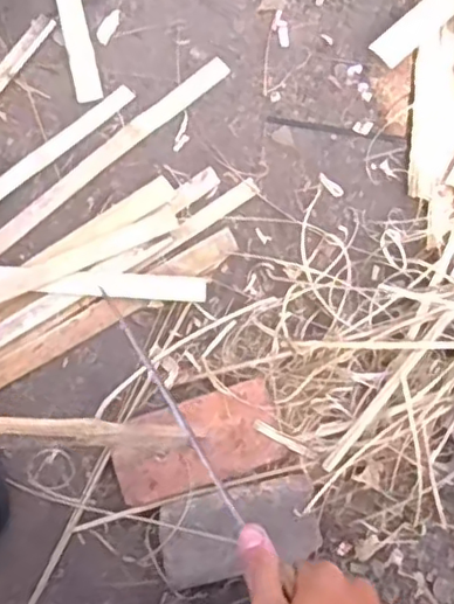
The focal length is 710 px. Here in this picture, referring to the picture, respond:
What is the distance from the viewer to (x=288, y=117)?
847 millimetres

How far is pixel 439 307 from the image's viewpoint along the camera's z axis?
0.747m

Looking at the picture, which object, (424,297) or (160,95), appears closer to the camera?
(424,297)

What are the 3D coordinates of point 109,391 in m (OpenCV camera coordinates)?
(-0.128, 0.098, 0.792)

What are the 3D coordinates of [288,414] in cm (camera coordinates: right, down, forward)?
(6.7, 12.1, 77.0)

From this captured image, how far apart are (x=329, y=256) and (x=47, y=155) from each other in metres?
0.358

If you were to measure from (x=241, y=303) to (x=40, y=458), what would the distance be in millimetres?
275

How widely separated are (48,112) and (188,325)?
31.9 centimetres

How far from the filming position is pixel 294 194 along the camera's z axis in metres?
0.830

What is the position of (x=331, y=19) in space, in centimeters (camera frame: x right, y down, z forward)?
(13.0, -35.1, 86.0)

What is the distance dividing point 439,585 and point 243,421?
0.260 meters

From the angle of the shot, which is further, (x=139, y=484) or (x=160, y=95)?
(x=160, y=95)

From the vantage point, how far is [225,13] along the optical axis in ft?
2.877

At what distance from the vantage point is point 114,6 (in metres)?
0.891

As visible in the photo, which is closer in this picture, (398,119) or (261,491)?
(261,491)

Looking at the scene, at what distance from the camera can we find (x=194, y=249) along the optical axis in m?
0.812

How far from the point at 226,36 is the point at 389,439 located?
1.700 feet

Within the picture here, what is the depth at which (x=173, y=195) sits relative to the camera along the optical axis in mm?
825

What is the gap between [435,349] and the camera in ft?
2.402

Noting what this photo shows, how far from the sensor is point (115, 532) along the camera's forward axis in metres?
0.766

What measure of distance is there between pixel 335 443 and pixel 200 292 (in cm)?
21.5
